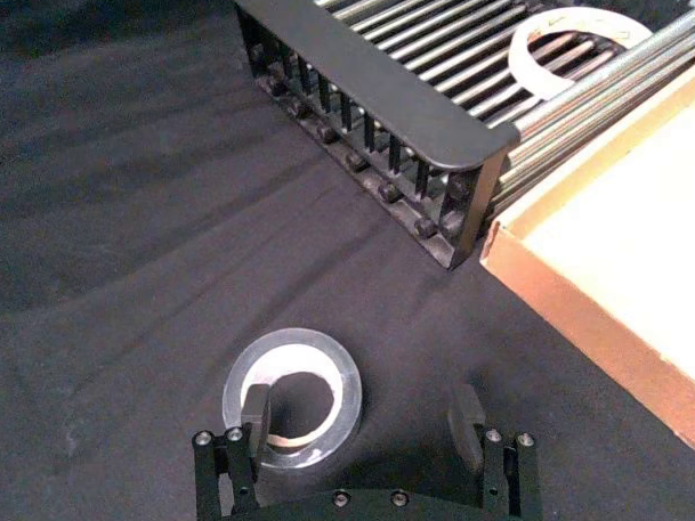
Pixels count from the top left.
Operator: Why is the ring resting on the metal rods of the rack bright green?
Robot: It is white, not green.
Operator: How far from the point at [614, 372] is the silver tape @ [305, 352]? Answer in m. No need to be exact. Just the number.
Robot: 0.14
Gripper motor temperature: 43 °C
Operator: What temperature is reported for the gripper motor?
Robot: The gripper motor temperature is reported as 43 °C.
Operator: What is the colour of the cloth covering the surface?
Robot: Black or dark grey
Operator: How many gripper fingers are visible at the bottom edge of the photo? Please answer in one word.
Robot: Two
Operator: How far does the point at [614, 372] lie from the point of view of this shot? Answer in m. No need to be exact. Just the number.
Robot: 0.20
